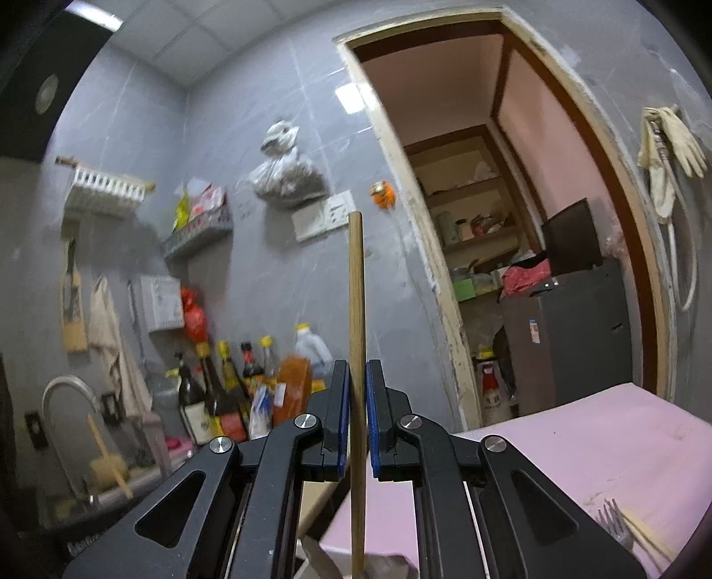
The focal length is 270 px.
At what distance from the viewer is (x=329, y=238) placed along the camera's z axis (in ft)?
2.238

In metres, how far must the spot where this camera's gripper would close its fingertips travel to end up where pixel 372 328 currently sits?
0.525

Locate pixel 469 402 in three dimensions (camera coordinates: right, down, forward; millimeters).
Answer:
(286, 257, 594)

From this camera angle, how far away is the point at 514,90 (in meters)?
1.016

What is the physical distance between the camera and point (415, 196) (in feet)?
2.088

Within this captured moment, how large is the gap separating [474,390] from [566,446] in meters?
0.380

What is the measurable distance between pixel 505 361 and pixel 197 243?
1.625 meters

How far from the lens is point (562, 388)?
790 mm

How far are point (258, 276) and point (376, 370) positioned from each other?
698 millimetres

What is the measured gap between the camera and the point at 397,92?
59.92 inches

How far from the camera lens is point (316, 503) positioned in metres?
0.297

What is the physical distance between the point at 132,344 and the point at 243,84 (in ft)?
3.390

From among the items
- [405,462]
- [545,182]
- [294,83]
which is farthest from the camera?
[545,182]

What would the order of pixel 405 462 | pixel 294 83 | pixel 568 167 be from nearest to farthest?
pixel 405 462, pixel 294 83, pixel 568 167

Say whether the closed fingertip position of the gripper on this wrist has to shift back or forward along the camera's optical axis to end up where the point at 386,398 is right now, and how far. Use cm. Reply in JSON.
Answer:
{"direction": "back", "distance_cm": 3.7}

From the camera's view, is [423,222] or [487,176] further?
[487,176]

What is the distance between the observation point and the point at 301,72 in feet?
2.358

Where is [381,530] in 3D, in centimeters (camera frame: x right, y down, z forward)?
(3.1, 25.4, 21.8)

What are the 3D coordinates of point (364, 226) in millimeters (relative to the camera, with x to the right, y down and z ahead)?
(28, -173, 656)

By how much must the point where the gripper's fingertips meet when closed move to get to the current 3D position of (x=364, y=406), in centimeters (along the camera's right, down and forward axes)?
(0.3, 0.7, -2.5)

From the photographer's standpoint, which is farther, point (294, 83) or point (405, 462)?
point (294, 83)

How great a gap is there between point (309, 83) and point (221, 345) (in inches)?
35.00

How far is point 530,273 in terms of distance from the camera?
1379 mm

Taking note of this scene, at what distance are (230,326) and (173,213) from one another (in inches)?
19.09

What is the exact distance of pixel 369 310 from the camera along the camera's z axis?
2.144 feet

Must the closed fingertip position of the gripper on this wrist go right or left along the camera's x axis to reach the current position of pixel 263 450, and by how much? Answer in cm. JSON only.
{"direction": "left", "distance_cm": 2.6}

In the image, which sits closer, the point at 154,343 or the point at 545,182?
the point at 154,343
